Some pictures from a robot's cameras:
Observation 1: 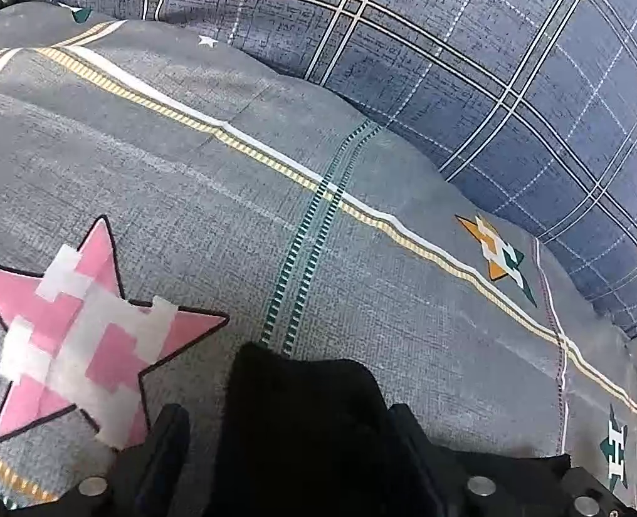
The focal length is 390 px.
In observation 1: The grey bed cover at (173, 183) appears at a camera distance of 17 centimetres.
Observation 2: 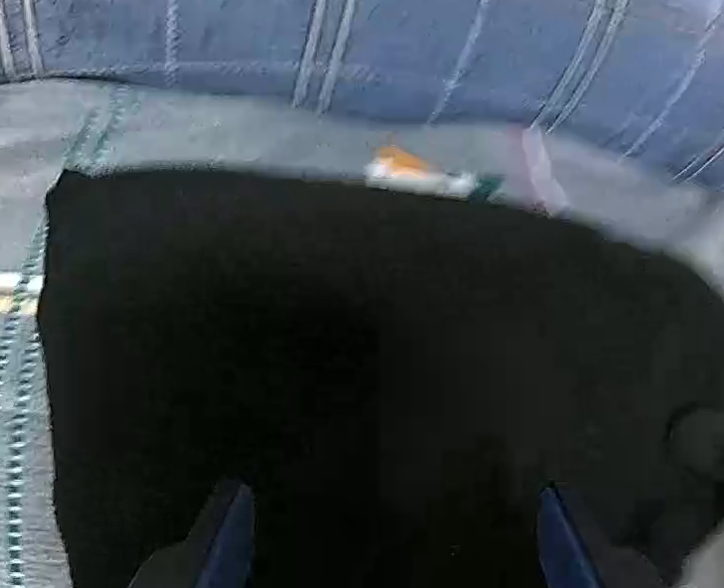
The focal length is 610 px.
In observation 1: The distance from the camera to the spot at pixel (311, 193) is 22 centimetres.
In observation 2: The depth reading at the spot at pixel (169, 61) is 28 centimetres.
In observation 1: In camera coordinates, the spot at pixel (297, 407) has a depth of 13 centimetres.
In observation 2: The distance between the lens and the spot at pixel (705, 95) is 37 centimetres.
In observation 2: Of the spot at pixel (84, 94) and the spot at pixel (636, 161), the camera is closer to the spot at pixel (84, 94).
